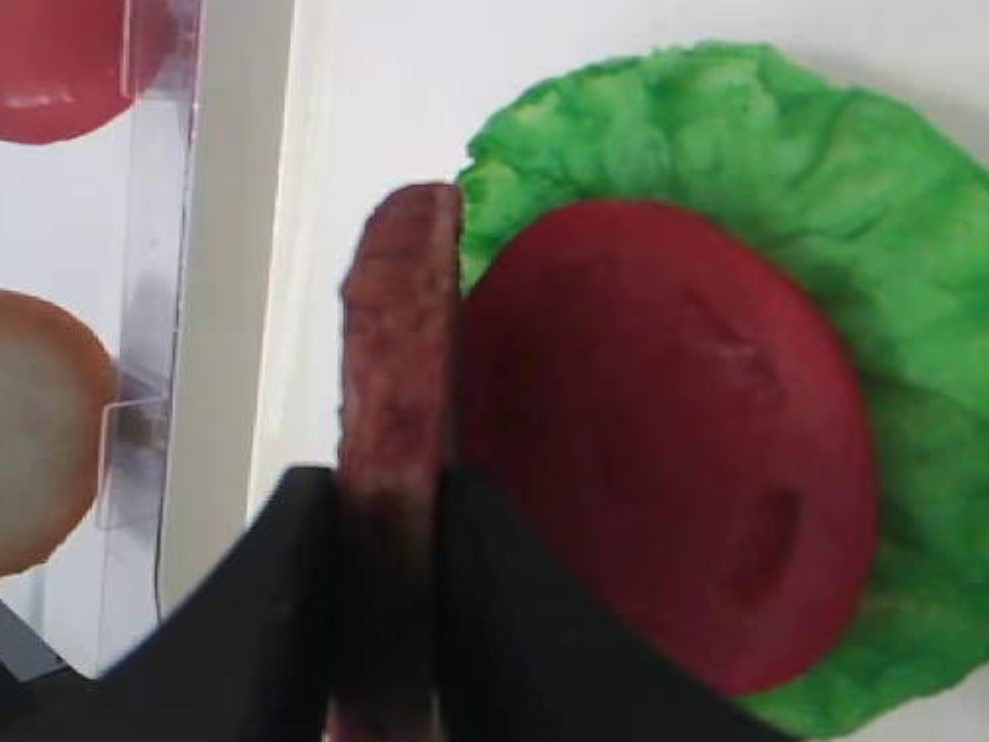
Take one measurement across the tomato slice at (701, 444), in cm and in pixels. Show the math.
Physical size ≈ 7.8 cm
Edge pixels: (506, 252), (858, 599)
Size in the image = sqrt((858 - 506)^2 + (599 - 252)^2) = 494 px
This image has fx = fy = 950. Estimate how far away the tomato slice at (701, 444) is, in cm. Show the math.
Depth = focal length * physical size / size in the image = 950 * 7.8 / 494 = 15.0 cm
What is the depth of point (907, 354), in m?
0.139
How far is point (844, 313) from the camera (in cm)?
14.5
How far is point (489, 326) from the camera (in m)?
0.176
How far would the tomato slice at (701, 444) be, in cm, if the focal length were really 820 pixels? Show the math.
Depth = focal length * physical size / size in the image = 820 * 7.8 / 494 = 12.9 cm
